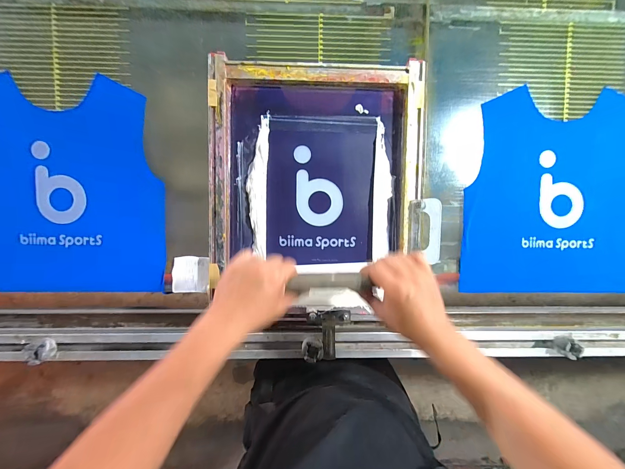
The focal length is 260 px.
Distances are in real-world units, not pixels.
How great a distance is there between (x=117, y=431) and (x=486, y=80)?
2.532 feet

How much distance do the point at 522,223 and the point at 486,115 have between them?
0.230m

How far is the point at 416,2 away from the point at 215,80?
419mm

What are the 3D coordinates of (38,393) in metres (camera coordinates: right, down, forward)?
(-1.358, 0.790, 1.306)

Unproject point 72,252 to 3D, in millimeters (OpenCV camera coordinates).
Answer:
(-476, 37, 520)

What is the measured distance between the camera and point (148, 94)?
1.720 ft

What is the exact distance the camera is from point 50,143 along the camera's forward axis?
0.514 meters

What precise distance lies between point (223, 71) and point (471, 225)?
55.8 centimetres

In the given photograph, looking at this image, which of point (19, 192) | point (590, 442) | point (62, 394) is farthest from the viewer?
point (62, 394)

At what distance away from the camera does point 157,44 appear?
500 millimetres

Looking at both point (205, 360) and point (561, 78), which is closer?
point (205, 360)

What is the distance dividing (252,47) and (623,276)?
878 millimetres

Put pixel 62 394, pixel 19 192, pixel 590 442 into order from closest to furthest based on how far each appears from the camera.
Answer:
pixel 590 442 < pixel 19 192 < pixel 62 394

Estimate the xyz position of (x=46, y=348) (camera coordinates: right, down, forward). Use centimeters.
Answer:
(-48.4, 20.7, 47.7)

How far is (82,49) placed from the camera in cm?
51.1

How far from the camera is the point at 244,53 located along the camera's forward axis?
1.671 ft

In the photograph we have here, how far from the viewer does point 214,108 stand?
0.483 meters

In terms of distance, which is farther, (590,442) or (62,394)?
(62,394)

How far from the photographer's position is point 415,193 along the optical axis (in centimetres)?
50.2

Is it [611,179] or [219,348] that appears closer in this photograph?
[219,348]

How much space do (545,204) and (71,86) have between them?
97.4cm

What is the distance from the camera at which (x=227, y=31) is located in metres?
0.509

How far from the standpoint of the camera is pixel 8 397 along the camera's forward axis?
4.185 ft
